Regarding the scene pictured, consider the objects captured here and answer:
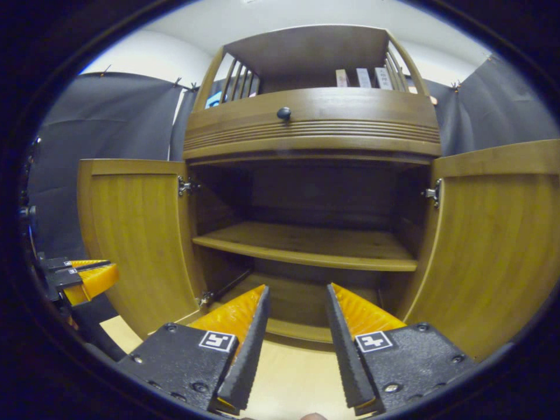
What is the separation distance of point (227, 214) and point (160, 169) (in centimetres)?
29.6

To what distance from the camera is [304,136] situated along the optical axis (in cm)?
31.2

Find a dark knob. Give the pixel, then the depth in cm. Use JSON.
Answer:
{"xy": [284, 112], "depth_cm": 30.4}

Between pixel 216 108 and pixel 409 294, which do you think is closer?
pixel 409 294

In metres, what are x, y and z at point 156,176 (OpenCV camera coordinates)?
(-0.289, -0.089, 0.360)

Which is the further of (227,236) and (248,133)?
(227,236)

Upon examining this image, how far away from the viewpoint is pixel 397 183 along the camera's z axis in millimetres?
516

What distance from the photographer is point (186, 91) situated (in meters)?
0.941

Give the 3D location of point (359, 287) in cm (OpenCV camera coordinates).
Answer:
(30.4, 34.8, 63.0)

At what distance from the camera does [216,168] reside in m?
0.540

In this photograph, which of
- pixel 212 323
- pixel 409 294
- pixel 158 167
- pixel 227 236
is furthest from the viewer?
pixel 227 236

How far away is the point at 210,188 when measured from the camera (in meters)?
0.528

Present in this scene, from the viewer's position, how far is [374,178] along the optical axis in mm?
568

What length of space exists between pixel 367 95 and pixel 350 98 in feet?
0.115

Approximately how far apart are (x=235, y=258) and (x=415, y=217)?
1.979ft

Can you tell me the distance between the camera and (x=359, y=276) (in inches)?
25.58

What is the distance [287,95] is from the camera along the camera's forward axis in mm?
318

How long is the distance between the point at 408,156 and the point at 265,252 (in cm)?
34.2
